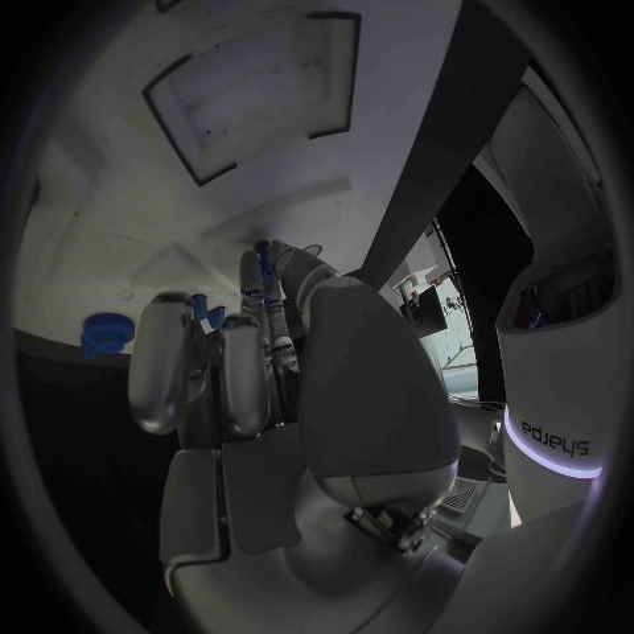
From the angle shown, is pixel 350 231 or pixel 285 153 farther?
pixel 350 231

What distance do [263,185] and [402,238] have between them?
0.702 feet

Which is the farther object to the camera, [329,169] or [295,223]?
[295,223]

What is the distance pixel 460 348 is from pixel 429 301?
7.048ft

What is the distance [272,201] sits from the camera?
0.333 feet

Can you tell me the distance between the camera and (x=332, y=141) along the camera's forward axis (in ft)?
0.261

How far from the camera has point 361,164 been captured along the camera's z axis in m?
0.100

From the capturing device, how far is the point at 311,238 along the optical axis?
149 mm

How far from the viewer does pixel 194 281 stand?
0.132m

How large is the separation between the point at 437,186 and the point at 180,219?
23.3 centimetres

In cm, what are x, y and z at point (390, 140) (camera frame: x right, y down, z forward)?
(5.0, -9.1, 8.7)

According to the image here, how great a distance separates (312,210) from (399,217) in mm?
118

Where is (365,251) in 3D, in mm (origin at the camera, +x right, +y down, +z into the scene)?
(69, -68, 222)

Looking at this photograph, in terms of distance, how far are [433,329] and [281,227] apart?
72.90 inches

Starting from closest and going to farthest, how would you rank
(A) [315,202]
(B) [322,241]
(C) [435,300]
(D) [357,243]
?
(A) [315,202]
(B) [322,241]
(D) [357,243]
(C) [435,300]

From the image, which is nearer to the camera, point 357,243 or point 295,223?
point 295,223

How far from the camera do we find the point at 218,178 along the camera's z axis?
0.249 ft

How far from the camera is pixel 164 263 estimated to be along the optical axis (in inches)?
3.89

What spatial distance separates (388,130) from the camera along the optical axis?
80 mm

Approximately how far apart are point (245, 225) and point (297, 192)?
3.8cm

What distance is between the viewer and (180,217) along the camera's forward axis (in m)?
0.081

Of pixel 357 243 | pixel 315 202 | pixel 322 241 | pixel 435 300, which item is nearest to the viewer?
pixel 315 202

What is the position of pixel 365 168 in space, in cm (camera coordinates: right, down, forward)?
(3.6, -8.1, 10.3)
